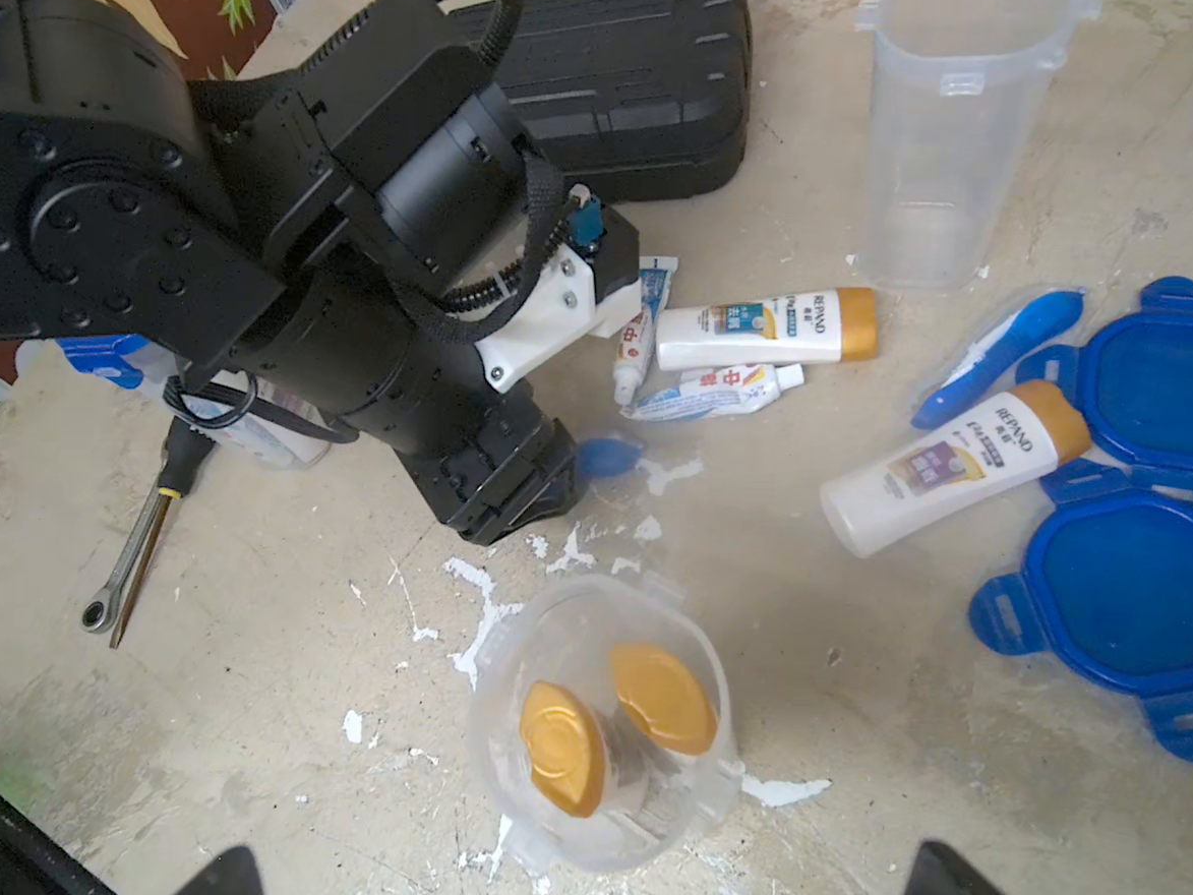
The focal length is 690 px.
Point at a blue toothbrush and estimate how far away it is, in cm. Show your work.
Pixel: (1053, 311)
Edge pixels: (912, 424), (1078, 290)
Span in the image = sqrt((1078 - 912)**2 + (424 - 290)**2) = 213 px
Actual span ~ 10.6 cm
Depth = focal length * actual span / span in the image = 690 * 10.6 / 213 = 34.3 cm
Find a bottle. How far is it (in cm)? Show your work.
Pixel: (1019, 434)
Edge pixels: (833, 528), (1073, 408)
Span in the image = sqrt((1073 - 833)**2 + (528 - 408)**2) = 268 px
Actual span ~ 12.3 cm
Depth = focal length * actual span / span in the image = 690 * 12.3 / 268 = 31.7 cm
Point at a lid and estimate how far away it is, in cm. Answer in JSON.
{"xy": [1141, 587], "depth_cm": 29.8}
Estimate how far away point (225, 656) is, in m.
0.419
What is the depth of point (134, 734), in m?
0.414
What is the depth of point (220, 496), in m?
0.470
